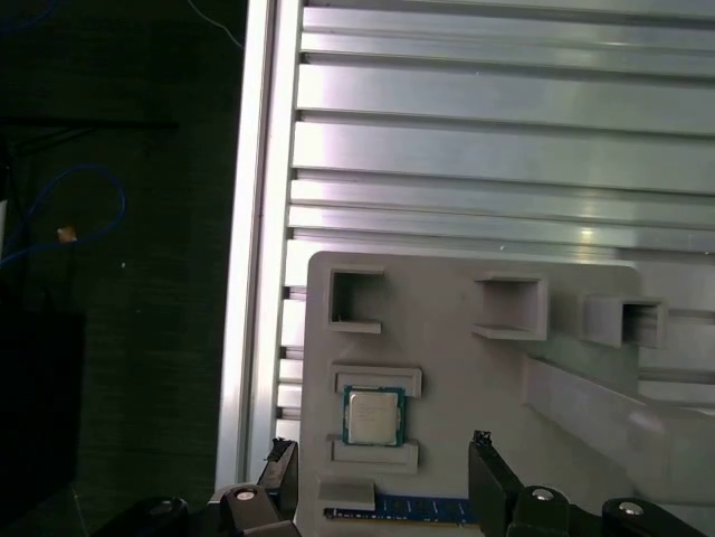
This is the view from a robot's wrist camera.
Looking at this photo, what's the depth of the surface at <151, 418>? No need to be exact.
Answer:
Looks like 1.14 metres.
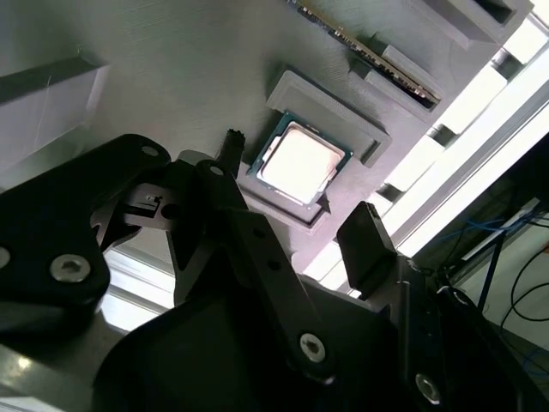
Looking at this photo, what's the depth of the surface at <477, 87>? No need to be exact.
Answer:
Looks like 0.16 metres.
